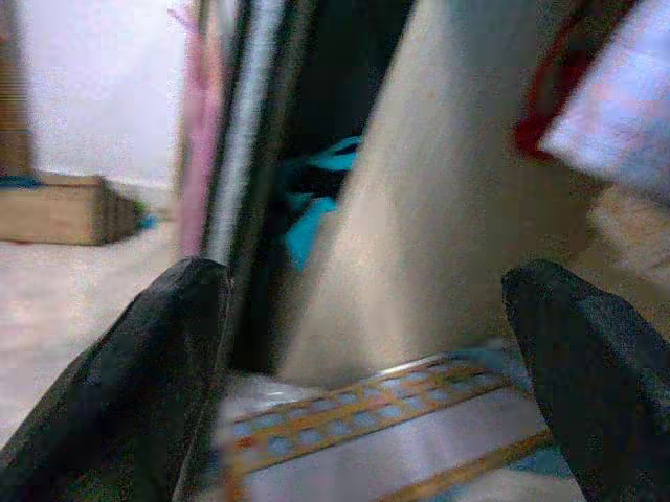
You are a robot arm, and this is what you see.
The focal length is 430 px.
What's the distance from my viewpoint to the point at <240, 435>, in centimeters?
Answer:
I'd estimate 56.4 centimeters.
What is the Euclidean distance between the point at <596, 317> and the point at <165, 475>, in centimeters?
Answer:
Somewhere around 7.5 centimeters.
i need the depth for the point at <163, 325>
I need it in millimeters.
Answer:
Its depth is about 68 millimeters.
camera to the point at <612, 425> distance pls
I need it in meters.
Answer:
About 0.064 meters.
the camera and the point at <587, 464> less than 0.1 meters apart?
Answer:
Yep
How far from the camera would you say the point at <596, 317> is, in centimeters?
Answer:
It's 6.9 centimeters away.
